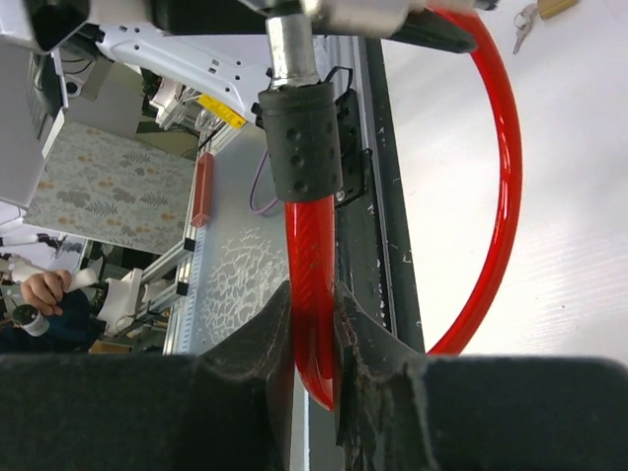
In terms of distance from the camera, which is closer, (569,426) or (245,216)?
(569,426)

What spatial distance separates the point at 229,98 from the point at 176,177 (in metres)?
2.18

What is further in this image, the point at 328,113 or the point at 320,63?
the point at 320,63

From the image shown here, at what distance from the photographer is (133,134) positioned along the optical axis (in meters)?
2.51

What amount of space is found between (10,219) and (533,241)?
318.0cm

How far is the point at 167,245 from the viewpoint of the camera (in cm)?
225.8

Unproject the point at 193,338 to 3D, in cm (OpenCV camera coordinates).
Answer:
(-23.4, 19.9, 74.4)

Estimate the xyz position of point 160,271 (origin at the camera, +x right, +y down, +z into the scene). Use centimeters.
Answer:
(-38.5, 8.9, 96.7)

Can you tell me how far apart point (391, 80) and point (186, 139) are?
8.285 feet

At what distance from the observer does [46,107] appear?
2.212 feet

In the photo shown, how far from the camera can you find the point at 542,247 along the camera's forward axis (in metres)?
0.32

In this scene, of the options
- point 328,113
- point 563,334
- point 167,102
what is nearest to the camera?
point 328,113

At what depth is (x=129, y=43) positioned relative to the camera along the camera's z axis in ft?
1.46

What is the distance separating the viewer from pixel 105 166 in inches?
89.38

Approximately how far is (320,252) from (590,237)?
0.950 ft

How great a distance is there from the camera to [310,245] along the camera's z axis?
0.341ft

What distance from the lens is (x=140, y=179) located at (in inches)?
92.69

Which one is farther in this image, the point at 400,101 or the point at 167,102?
the point at 167,102

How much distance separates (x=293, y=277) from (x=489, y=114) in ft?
1.25

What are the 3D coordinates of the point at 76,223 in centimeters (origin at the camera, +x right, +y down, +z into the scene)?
(-127.4, -6.4, 206.4)

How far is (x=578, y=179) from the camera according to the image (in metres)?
0.32

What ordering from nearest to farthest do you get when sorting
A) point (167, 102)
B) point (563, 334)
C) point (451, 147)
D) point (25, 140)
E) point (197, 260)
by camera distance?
point (563, 334)
point (451, 147)
point (197, 260)
point (167, 102)
point (25, 140)

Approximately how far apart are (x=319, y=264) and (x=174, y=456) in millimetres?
78
